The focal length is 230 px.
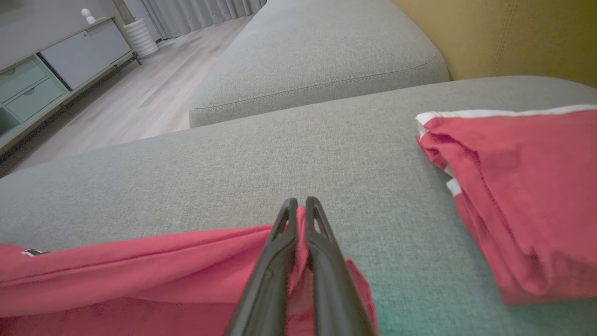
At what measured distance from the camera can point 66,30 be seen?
1.97 meters

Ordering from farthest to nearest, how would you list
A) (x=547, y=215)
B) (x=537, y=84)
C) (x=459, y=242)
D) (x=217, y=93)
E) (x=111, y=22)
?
(x=111, y=22) > (x=217, y=93) > (x=537, y=84) > (x=459, y=242) > (x=547, y=215)

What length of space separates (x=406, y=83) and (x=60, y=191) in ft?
1.80

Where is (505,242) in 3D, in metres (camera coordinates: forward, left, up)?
(0.107, -0.100, -0.027)

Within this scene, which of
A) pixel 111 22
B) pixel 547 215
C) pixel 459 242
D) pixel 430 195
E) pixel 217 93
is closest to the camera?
pixel 547 215

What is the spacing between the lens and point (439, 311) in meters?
0.12

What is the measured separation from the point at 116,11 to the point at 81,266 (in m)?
3.59

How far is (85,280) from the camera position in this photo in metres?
0.12

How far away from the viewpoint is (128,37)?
2312 mm

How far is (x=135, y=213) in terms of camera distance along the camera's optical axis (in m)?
0.22

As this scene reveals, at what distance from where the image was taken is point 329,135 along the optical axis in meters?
0.24

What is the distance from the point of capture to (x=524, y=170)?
117 millimetres

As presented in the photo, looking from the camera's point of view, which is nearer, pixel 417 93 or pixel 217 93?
pixel 417 93

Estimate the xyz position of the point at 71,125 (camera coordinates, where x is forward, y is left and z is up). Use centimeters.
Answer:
(167.0, 172.6, 46.1)

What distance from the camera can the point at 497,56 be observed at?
34.2cm

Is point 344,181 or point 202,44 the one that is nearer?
point 344,181

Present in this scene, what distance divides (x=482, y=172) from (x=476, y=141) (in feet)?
0.08

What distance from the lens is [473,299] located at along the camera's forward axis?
117mm

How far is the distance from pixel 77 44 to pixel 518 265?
287.0 centimetres

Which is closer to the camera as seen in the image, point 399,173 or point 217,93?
point 399,173

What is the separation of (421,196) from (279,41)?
535 mm

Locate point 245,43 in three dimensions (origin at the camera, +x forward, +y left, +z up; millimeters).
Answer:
(625, 148, 393)

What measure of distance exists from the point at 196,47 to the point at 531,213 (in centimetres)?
296.8
